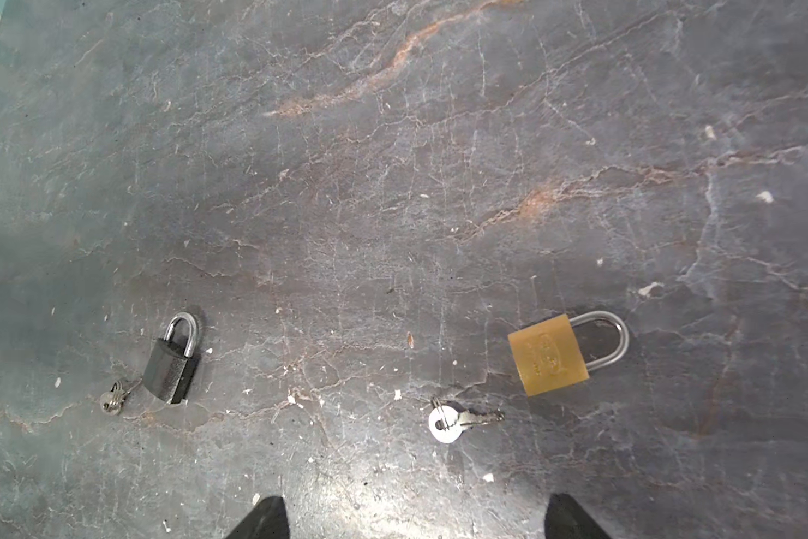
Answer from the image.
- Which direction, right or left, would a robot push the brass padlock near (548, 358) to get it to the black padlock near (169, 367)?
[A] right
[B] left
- B
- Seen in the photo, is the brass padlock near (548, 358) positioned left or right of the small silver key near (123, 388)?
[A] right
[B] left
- A
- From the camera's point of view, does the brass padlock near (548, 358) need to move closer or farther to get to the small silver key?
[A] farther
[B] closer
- A
